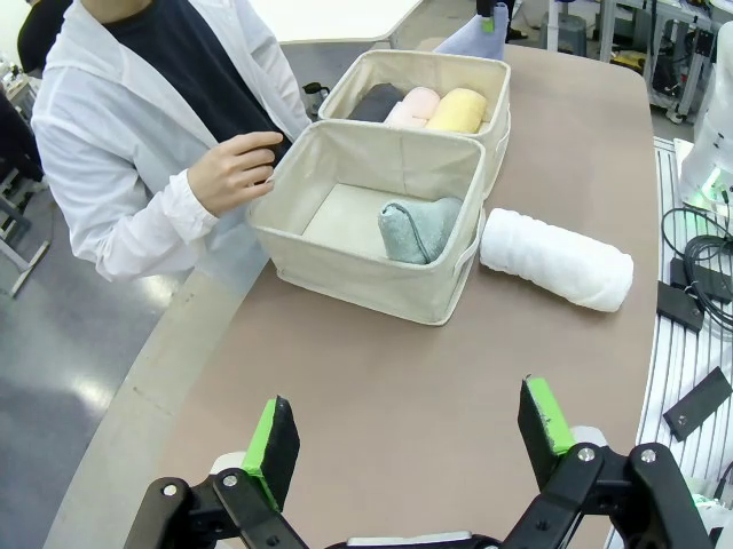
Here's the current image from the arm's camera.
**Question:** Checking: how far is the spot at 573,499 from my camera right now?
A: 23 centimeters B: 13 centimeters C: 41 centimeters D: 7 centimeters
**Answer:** D

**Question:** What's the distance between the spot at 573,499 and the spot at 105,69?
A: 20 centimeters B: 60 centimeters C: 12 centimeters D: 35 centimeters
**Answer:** B

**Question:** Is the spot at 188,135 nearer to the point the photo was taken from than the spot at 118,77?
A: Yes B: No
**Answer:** B

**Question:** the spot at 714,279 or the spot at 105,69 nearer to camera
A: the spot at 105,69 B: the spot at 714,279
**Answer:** A

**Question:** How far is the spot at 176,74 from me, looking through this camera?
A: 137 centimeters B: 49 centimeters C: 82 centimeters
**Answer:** B

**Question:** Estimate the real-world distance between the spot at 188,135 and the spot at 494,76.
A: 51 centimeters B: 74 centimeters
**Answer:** A

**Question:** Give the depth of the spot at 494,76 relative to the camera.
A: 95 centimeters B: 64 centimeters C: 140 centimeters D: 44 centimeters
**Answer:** B

